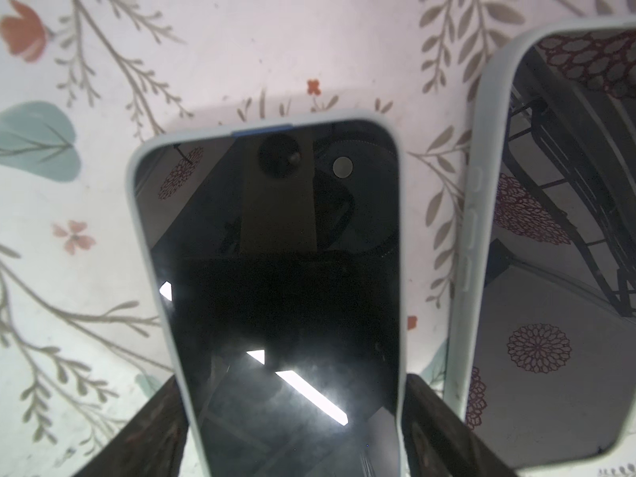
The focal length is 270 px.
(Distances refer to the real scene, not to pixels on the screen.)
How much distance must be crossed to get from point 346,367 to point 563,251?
76 mm

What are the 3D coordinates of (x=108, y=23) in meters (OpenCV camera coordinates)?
(-0.054, -0.052, 0.063)

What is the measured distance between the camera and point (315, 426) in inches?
3.55

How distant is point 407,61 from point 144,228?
8.7 centimetres

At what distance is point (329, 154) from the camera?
2.95 inches

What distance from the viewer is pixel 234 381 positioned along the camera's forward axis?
82 mm

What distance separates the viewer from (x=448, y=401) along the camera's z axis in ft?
0.358

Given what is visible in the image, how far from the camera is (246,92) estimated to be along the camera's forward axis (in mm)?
73

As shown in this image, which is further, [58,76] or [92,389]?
[92,389]

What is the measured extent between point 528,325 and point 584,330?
22mm

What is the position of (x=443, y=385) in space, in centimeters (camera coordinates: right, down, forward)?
(5.0, 5.5, 11.3)

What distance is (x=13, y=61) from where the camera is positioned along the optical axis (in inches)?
2.43

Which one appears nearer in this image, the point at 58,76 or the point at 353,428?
the point at 58,76

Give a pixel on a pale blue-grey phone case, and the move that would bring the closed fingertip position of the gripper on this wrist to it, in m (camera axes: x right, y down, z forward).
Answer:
[142,231], offset (-0.040, -0.052, -0.022)

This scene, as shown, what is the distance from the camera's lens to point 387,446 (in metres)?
0.098

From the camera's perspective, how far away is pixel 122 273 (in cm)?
8.0

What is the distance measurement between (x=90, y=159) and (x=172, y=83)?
0.031 m
